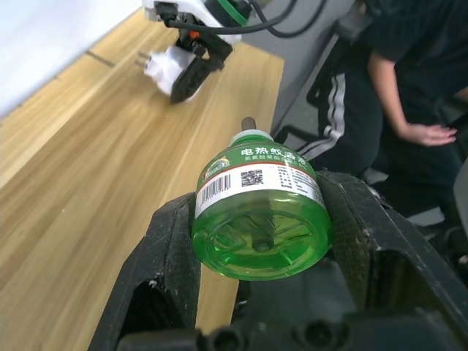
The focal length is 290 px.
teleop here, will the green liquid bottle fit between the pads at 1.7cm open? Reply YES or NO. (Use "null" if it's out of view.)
NO

